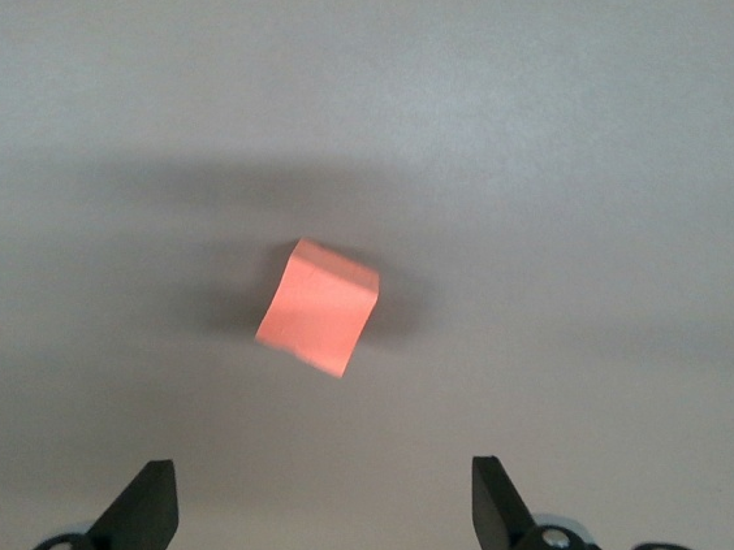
Prompt: camera distance: the spot at [234, 143] less than the spot at [286, 538]? Yes or no?
Response: yes

Prompt: Relative to the camera, is the spot at [496, 512] nearer than the spot at [617, 60]? Yes or no?
Response: yes

Prompt: Check if the spot at [111, 473] is closer to camera than the spot at [614, 243]. Yes or no?
Response: no

Prompt: Estimate the distance between the camera and the spot at [233, 8]. [m]
Response: 0.329 meters

